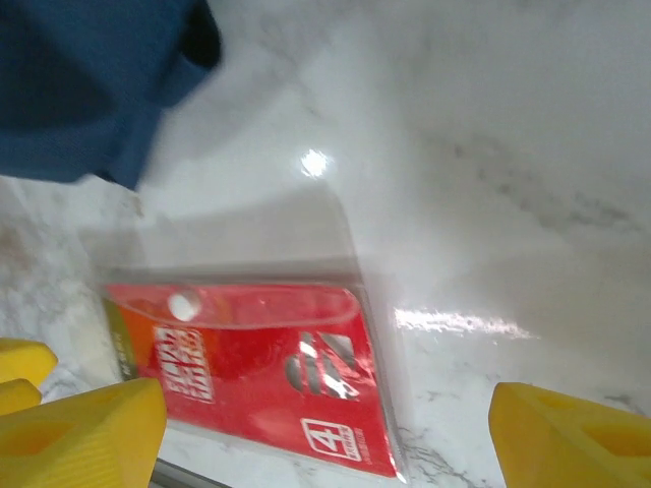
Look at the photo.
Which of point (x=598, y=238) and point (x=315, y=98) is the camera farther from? point (x=315, y=98)
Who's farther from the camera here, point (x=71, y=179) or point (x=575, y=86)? point (x=71, y=179)
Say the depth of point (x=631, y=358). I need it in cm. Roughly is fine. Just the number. 10
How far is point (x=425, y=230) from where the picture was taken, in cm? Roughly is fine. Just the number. 12
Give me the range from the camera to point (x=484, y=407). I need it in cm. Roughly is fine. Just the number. 12
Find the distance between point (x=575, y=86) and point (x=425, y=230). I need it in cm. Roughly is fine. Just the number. 5
